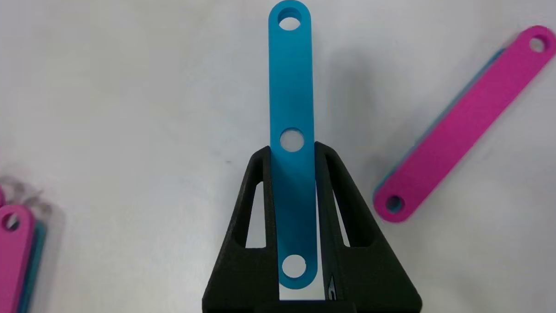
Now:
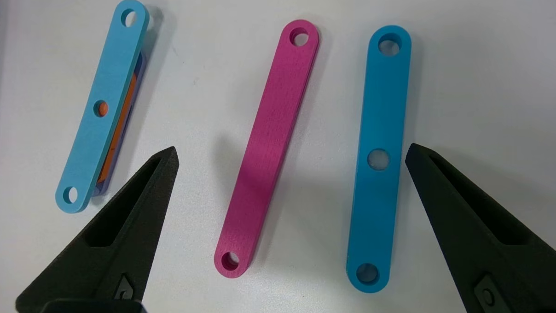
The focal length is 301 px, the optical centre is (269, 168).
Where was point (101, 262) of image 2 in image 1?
on the gripper
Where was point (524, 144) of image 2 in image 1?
out of view
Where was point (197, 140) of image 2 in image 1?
out of view
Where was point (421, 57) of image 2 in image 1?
out of view
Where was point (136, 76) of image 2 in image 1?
out of view
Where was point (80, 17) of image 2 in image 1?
[160, 282]
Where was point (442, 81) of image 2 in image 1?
out of view
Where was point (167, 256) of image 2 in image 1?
out of view
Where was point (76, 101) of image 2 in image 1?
out of view
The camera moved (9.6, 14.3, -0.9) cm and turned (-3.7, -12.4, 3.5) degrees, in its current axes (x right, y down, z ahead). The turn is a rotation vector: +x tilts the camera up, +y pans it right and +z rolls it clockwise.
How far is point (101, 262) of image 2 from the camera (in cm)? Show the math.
Match in image 1: it moves with the camera, so can't triangulate
Depth ≈ 7.3 cm
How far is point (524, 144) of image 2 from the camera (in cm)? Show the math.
Match in image 1: out of view, so can't triangulate
Depth ≈ 12.5 cm
